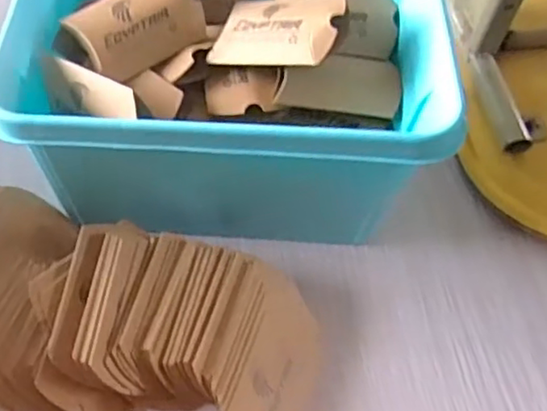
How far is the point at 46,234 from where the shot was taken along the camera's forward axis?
446mm

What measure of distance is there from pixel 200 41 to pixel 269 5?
51 millimetres

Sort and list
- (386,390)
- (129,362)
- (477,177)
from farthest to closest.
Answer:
(477,177) → (386,390) → (129,362)

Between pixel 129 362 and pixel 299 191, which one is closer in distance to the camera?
pixel 129 362

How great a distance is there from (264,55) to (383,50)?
93 mm

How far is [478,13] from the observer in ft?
1.764

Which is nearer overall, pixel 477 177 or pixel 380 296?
pixel 380 296

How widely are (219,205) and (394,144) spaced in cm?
15.3

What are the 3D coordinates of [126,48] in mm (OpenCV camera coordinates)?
(-94, -101, 387)

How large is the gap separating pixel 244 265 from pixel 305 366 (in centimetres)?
7.7

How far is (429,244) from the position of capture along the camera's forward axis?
49.1cm

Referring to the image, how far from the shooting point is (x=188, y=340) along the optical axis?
39.4 cm

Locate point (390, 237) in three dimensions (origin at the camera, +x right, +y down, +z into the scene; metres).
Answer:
(0.084, 0.022, 0.488)

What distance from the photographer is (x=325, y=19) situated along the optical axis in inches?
14.77

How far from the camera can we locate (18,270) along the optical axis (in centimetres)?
42.2

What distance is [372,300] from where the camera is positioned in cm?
47.0

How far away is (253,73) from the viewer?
0.410 metres

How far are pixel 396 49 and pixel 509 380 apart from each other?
230 mm

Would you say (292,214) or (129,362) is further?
(292,214)

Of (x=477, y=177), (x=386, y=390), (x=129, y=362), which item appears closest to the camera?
(x=129, y=362)

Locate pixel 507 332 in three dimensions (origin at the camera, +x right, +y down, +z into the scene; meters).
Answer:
(0.155, 0.084, 0.464)

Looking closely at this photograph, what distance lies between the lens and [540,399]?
17.52 inches

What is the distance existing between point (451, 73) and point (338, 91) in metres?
0.080
